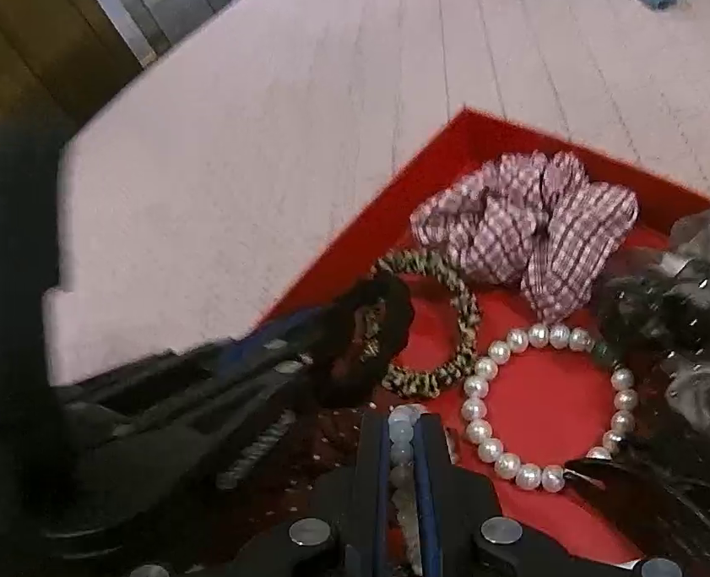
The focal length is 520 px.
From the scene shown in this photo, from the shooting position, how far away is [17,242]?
0.083 metres

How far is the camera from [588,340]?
7.32 inches

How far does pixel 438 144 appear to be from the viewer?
241mm

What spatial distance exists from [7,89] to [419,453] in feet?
2.917

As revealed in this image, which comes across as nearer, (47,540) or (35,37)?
(47,540)

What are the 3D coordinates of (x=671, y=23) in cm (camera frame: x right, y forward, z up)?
(22.7, 29.1, 19.6)

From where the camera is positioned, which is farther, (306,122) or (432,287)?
(306,122)

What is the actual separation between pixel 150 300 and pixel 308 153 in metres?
0.133

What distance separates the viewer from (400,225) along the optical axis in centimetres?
24.7

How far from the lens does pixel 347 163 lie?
0.303 m

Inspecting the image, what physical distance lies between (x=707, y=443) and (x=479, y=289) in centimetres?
11.6

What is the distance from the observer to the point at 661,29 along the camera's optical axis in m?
0.289

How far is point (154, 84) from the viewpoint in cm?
49.3

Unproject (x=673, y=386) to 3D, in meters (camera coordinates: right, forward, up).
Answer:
(0.100, 0.139, -0.031)

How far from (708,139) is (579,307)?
14.4 centimetres

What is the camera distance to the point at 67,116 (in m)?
0.768

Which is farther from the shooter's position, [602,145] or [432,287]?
[602,145]

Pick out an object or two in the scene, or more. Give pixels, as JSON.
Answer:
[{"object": "pale blue bead strand", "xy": [402, 445]}]
